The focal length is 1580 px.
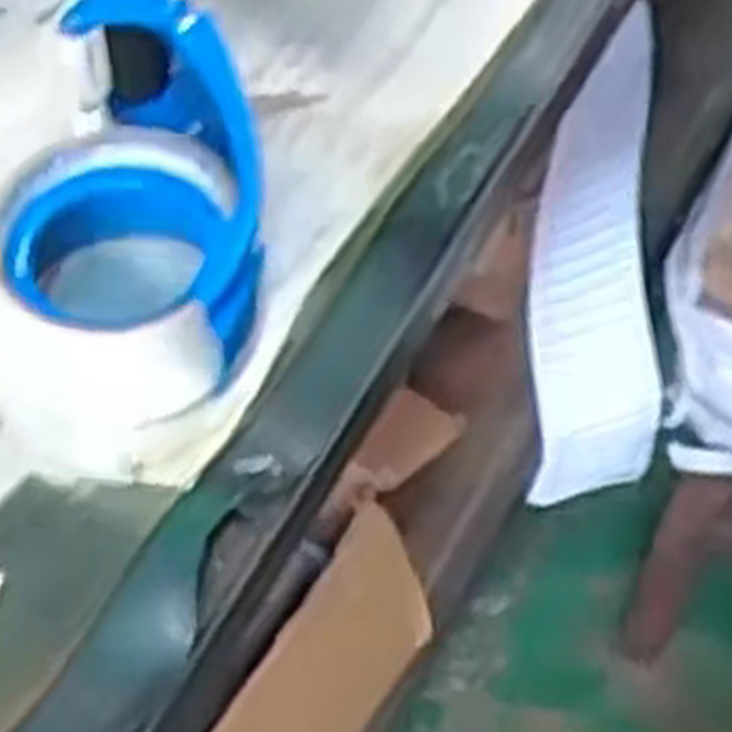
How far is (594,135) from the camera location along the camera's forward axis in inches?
36.39

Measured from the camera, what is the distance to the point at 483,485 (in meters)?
0.944

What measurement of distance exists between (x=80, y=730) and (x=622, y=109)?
22.79 inches

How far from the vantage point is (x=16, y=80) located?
0.601 metres

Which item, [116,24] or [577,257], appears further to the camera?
[577,257]

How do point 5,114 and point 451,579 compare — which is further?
point 451,579

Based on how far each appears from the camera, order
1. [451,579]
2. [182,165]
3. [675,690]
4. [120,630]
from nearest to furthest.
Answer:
[120,630]
[182,165]
[451,579]
[675,690]

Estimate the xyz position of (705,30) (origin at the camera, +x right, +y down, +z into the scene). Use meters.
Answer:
(0.237, -0.235, 1.126)

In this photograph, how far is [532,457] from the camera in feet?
3.329

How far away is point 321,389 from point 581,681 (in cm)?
80.4

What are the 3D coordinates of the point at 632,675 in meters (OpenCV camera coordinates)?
(0.209, 0.244, 1.273)

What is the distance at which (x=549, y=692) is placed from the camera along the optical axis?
1.263m

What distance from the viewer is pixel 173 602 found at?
472 mm

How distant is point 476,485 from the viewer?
3.057 ft

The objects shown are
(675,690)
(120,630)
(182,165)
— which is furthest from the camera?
(675,690)

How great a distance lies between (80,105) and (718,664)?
0.875 meters

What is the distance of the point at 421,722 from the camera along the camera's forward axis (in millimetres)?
1249

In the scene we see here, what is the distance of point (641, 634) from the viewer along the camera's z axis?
1264 mm

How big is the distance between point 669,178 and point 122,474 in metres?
0.817

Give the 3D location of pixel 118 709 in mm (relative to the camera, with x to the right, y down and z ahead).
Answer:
(-73, 101, 464)

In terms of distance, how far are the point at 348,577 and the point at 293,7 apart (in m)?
0.271

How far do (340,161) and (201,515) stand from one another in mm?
163
